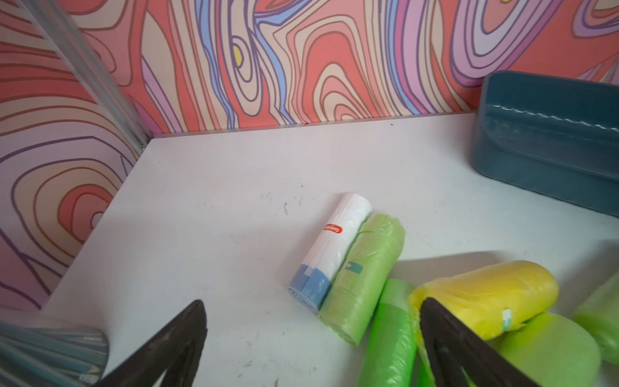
* **remaining stroke from the jaw tips to the white roll:** 143 mm
* **the white roll side relative to gripper (left/right):** right
